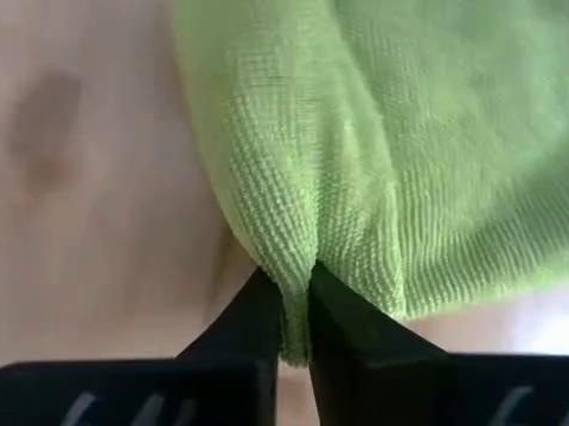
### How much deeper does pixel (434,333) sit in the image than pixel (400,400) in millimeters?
73 mm

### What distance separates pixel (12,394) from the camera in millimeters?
34 mm

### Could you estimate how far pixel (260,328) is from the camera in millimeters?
68 mm

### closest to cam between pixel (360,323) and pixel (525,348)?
pixel (360,323)

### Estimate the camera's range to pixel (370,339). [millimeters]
65 mm

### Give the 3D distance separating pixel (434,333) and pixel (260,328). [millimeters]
73 mm

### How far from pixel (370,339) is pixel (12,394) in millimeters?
51 mm

